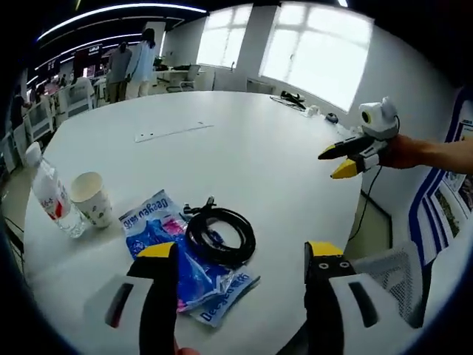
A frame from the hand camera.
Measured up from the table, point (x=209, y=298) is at 1.4 in.
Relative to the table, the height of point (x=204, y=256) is 0.9 in.
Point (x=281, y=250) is 0.0 in above the table.
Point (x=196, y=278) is 1.4 in above the table.
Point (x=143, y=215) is 0.7 in above the table.
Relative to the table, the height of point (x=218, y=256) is 0.8 in.
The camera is 9.1 in above the table.
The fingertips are 4.6 in off the table.
